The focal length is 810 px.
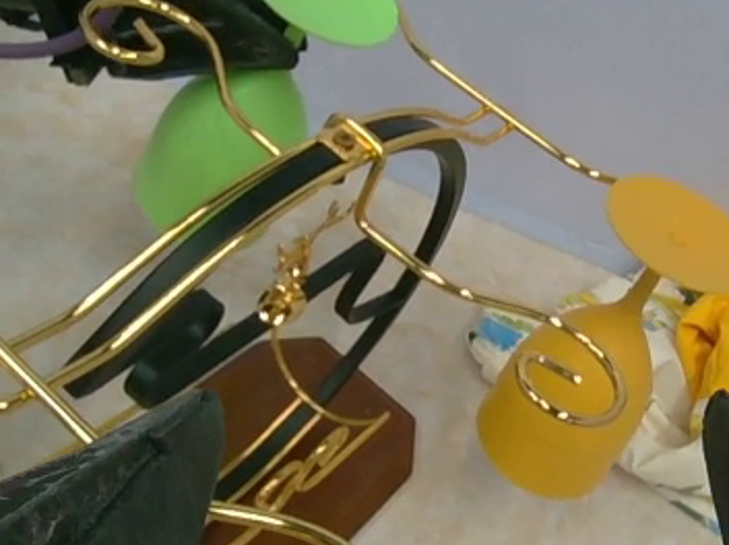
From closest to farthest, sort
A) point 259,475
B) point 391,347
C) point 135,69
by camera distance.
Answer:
point 135,69
point 259,475
point 391,347

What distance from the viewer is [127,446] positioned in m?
0.12

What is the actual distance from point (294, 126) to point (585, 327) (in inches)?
7.04

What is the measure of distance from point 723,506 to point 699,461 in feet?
1.43

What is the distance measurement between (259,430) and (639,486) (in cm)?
27.8

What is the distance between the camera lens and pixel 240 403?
520 mm

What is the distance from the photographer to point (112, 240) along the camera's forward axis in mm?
605

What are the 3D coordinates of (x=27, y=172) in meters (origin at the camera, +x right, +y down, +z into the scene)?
(-0.241, -0.072, 0.627)

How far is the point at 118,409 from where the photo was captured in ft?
1.70

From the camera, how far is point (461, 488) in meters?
0.54

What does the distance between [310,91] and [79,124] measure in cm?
19.0

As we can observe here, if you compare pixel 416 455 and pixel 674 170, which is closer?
pixel 416 455

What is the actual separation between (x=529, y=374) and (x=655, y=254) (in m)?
0.10

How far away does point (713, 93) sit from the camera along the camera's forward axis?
61.0 cm

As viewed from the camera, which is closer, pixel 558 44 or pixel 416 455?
pixel 416 455

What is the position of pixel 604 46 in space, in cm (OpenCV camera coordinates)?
(18.7, -17.7, 61.6)

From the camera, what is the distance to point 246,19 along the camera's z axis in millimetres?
384

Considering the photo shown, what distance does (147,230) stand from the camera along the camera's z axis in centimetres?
61.7

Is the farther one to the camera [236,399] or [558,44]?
[558,44]

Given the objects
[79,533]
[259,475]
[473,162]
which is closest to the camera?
[79,533]

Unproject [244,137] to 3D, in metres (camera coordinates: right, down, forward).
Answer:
(-0.056, -0.065, 0.402)

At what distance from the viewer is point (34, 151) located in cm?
64.1

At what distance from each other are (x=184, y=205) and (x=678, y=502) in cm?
40.1
